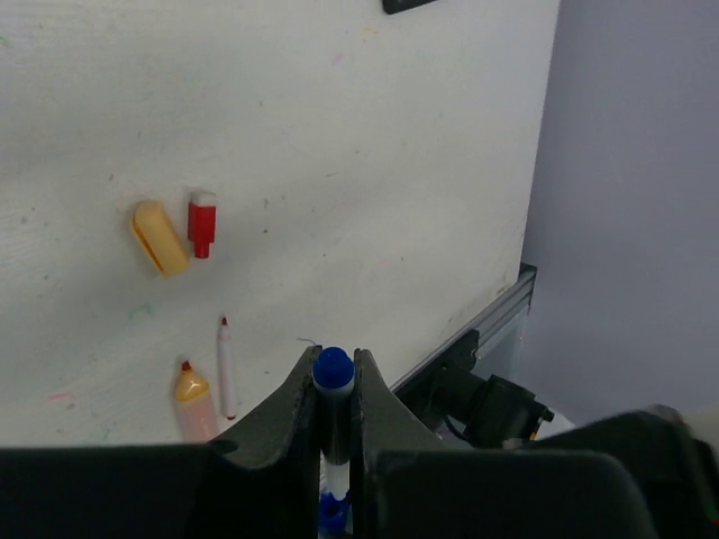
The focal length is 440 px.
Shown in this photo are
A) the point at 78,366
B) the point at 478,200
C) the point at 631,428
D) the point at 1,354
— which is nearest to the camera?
the point at 631,428

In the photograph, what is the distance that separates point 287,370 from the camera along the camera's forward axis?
0.377m

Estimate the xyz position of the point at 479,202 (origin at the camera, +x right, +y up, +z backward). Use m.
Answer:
(0.138, 0.087, -0.539)

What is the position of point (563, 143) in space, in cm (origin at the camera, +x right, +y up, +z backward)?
(28.8, 19.1, -63.8)

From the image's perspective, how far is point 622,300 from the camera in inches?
26.42

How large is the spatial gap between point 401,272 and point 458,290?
14.3 cm

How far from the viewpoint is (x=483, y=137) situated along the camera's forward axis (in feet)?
1.639

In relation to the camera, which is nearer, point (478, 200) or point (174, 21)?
point (174, 21)

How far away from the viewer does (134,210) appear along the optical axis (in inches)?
9.54

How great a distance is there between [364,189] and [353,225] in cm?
3.2

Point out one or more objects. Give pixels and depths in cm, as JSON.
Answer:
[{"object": "orange cap", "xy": [160, 237], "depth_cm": 23.7}, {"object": "red cap", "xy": [201, 224], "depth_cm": 26.4}, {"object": "pen", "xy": [334, 386], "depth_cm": 10.3}]

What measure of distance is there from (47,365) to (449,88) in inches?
15.38

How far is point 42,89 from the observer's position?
196 millimetres

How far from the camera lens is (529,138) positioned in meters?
0.590

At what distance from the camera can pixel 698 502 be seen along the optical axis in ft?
0.407

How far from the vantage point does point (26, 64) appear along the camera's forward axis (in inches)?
7.47

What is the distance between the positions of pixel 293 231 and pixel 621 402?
0.684m

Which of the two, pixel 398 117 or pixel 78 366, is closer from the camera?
pixel 78 366
